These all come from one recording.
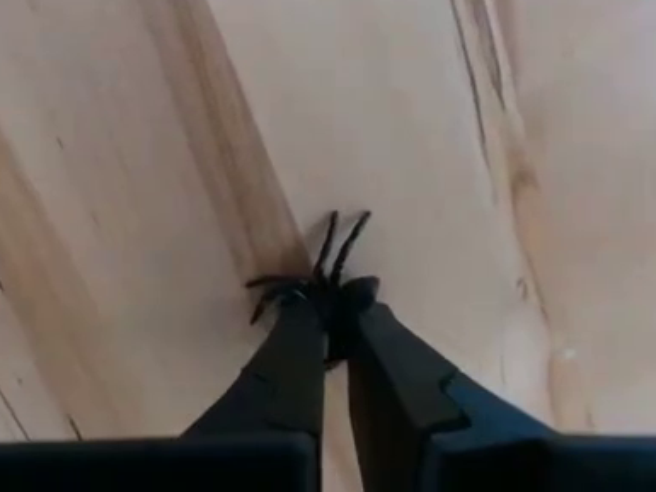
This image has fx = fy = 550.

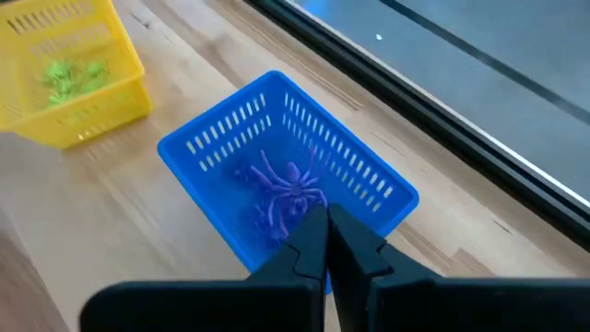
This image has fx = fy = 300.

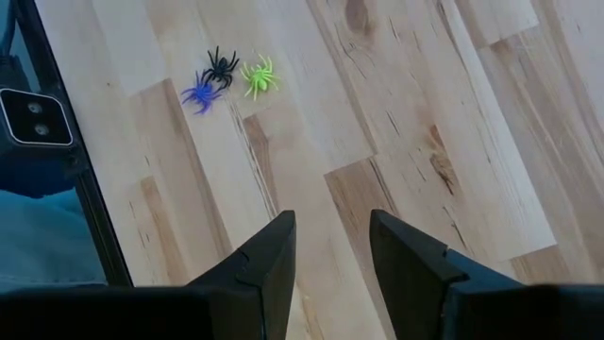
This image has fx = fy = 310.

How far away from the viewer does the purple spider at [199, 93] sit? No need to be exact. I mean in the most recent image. 25 cm.
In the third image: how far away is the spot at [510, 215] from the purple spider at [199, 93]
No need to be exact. 25 cm.
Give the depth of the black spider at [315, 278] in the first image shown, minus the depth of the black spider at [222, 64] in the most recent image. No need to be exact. -14 cm.
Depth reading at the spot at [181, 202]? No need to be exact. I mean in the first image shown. 9 cm.
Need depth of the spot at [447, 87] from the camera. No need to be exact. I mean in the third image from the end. 9 cm.
